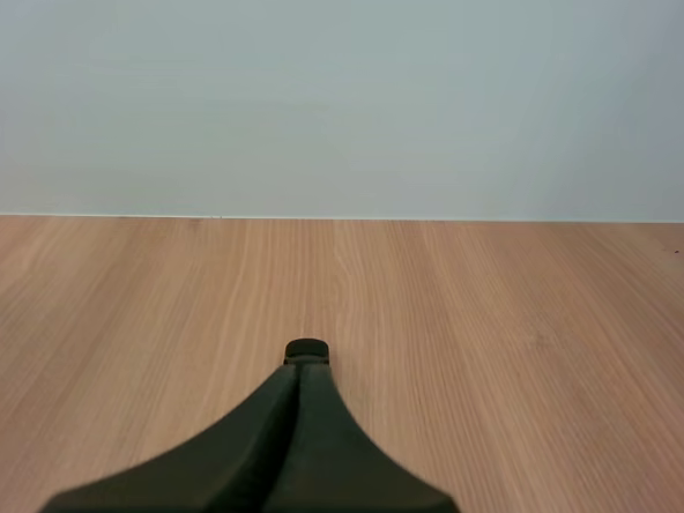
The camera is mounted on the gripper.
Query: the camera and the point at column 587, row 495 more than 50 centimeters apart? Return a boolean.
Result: false
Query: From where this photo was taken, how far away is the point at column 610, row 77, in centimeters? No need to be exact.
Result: 37 centimeters
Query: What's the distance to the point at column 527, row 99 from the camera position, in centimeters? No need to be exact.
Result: 38 centimeters
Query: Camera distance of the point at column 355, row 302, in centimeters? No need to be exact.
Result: 34 centimeters
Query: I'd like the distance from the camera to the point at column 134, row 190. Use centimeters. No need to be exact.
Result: 42 centimeters
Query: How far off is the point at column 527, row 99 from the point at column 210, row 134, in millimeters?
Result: 273 millimeters
